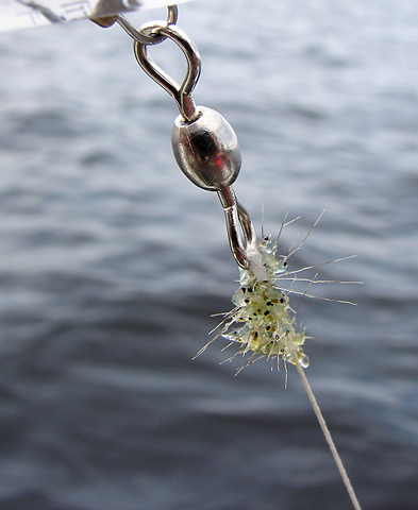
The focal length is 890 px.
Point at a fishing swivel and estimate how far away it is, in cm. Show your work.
Position in the image: (198, 130)
Edges: (151, 21), (249, 266)
Size in the image = sqrt((249 - 151)^2 + (266 - 21)^2) = 264 px
True size ≈ 2.2 cm
Distance from the camera = focal length * true size / size in the image = 890 * 2.2 / 264 = 7.4 cm
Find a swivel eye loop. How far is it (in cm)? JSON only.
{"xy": [165, 78], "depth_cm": 7.2}
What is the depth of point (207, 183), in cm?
7.5
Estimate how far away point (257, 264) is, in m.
0.082
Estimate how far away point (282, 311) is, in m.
0.086
